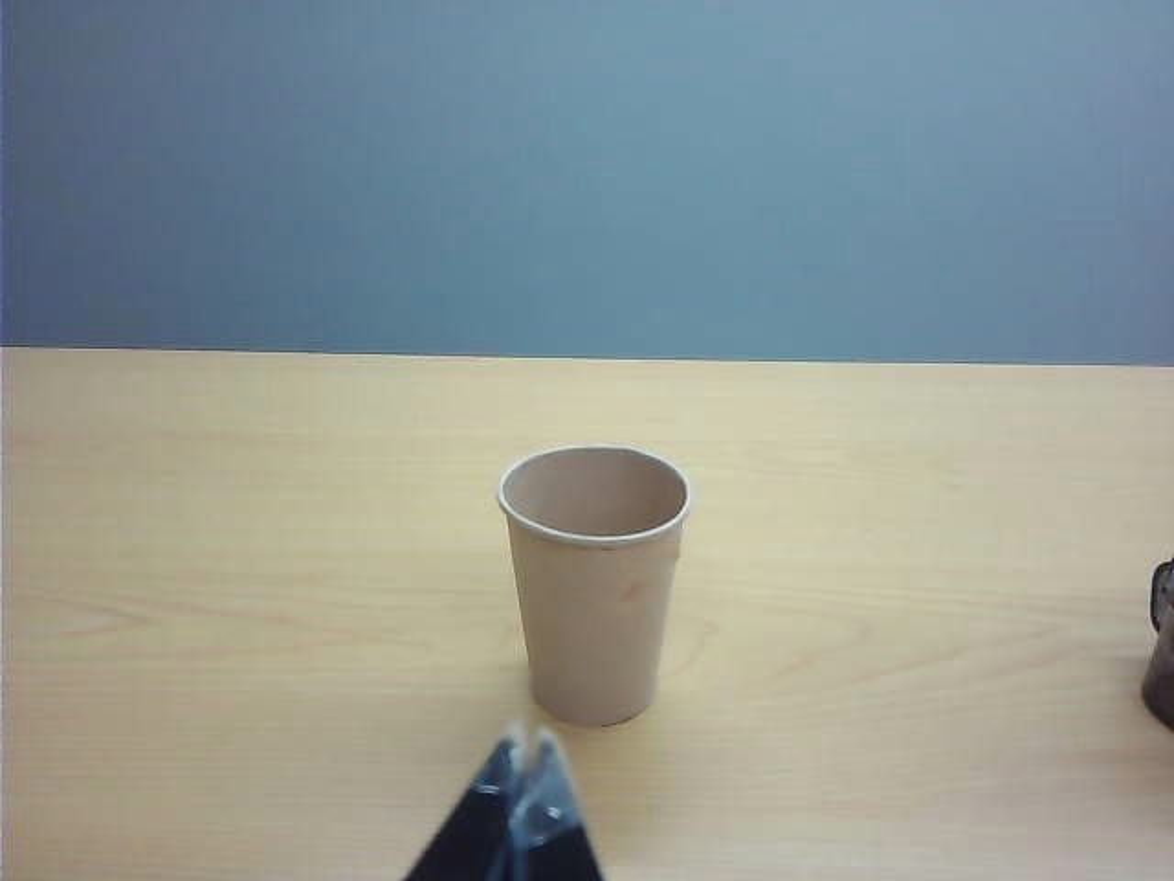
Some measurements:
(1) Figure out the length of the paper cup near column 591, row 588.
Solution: 11.1 centimetres, roughly.
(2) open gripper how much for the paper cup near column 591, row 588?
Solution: 5.7 centimetres or so.
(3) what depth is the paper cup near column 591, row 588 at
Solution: The camera is 28.9 centimetres from the paper cup near column 591, row 588.
